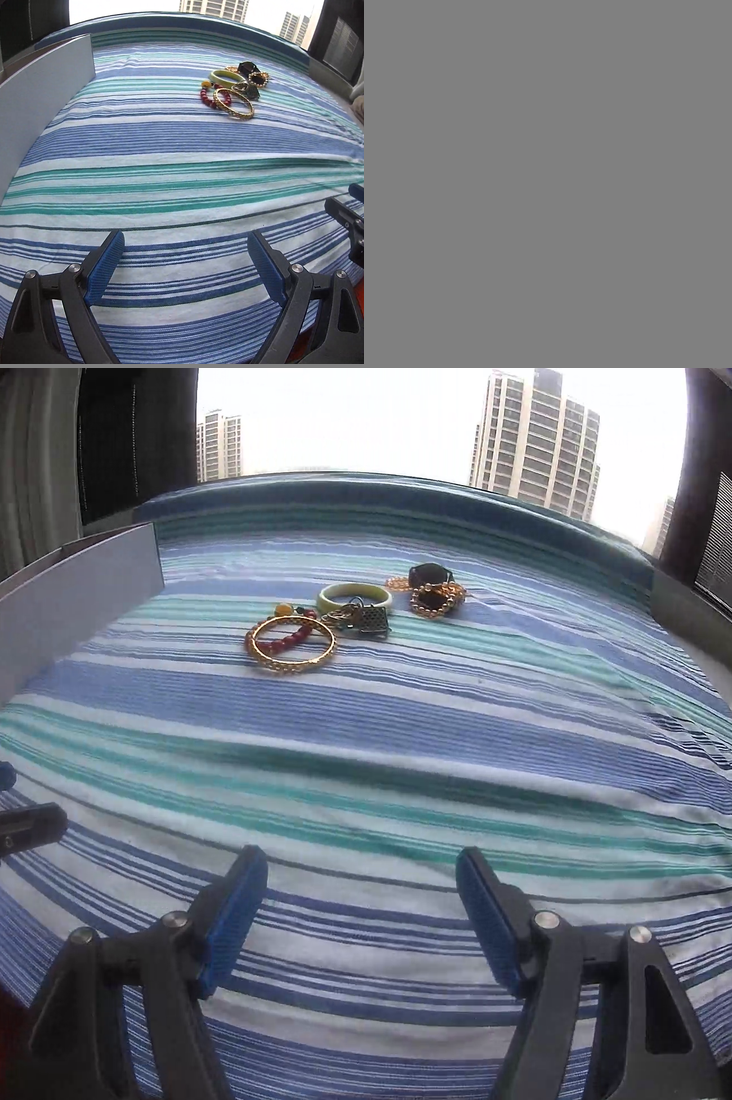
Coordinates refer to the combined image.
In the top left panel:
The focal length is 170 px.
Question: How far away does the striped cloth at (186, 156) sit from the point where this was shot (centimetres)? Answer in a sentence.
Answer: The z-distance from the camera to the striped cloth at (186, 156) is 16.7 cm.

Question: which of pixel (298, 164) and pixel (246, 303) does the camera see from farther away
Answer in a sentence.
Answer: In terms of distance to the camera, between pixel (298, 164) and pixel (246, 303) the larger belongs to pixel (298, 164).

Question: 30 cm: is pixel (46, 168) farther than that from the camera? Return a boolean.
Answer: False

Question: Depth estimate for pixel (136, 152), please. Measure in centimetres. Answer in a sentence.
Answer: The distance between the lens and pixel (136, 152) is 16.5 cm.

